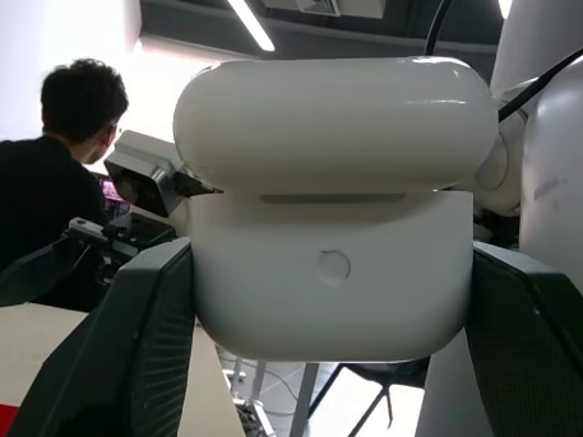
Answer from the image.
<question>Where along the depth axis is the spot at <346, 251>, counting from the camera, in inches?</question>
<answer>3.5 in</answer>
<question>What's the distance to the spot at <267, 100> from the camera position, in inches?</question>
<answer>3.0 in</answer>
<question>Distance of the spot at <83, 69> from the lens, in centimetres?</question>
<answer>102.2 cm</answer>
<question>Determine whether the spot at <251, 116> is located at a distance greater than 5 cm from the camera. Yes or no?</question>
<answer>yes</answer>
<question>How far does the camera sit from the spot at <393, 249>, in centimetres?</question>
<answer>8.7 cm</answer>
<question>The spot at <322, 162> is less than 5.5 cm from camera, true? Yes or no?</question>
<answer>no</answer>
